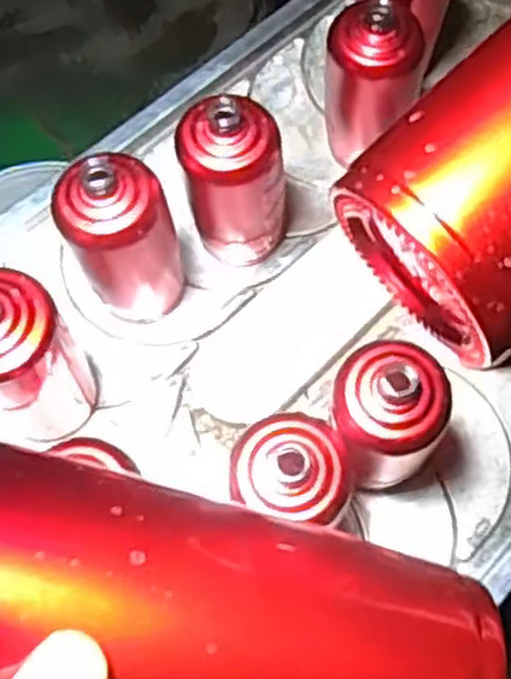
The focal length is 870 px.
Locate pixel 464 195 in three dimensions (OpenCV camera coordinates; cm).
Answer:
(5.8, -4.0, 23.1)

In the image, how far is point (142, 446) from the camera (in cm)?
75.3

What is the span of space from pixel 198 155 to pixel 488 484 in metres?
0.356

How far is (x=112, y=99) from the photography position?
6.225ft

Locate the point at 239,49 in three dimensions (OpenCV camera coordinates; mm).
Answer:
(-15, -294, 867)

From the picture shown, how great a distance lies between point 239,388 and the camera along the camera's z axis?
76.6 cm

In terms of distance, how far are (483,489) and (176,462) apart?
258 millimetres

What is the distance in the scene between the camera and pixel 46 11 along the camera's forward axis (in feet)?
6.149

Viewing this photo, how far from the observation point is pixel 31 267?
0.806 m

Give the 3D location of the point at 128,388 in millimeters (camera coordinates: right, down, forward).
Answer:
(-106, 40, 765)

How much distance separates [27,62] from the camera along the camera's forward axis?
6.124 feet

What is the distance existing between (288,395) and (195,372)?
0.084m

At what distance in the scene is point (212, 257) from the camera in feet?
2.616

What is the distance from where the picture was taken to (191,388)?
2.521ft

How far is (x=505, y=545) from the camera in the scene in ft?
2.288

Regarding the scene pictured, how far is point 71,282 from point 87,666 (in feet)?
2.006
